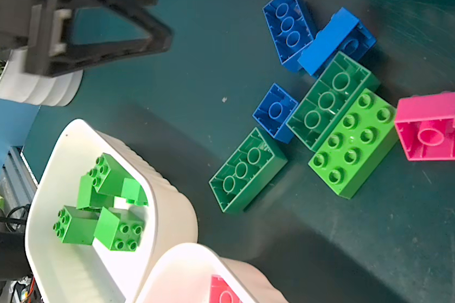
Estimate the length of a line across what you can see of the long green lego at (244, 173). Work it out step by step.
Actual span ≈ 6.8 cm
Edge pixels: (218, 203), (274, 141)
Span in the image = √((274 − 218)² + (203 − 141)²) = 84 px
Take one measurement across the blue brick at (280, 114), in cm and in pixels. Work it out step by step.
Actual span ≈ 3.3 cm
Edge pixels: (268, 132), (292, 97)
Span in the image = √((292 − 268)² + (132 − 97)²) = 42 px
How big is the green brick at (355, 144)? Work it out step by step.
Actual span ≈ 6.2 cm
Edge pixels: (326, 182), (389, 103)
Span in the image = √((389 − 326)² + (182 − 103)²) = 101 px
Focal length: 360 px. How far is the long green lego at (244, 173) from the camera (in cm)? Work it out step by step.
Depth = focal length × actual span ÷ span in the image = 360 × 6.8 ÷ 84 = 29.1 cm
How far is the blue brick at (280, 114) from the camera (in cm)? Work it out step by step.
Depth = focal length × actual span ÷ span in the image = 360 × 3.3 ÷ 42 = 28.3 cm
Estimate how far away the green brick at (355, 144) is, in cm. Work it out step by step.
Depth = focal length × actual span ÷ span in the image = 360 × 6.2 ÷ 101 = 22.1 cm
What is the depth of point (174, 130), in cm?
40.3
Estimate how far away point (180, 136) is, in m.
0.393
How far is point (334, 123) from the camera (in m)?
0.250
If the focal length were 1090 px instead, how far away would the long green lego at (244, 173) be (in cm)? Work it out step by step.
Depth = focal length × actual span ÷ span in the image = 1090 × 6.8 ÷ 84 = 88.2 cm
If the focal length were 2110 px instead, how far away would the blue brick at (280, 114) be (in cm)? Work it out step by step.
Depth = focal length × actual span ÷ span in the image = 2110 × 3.3 ÷ 42 = 165.8 cm
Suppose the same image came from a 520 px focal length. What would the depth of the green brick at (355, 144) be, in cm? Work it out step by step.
Depth = focal length × actual span ÷ span in the image = 520 × 6.2 ÷ 101 = 31.9 cm
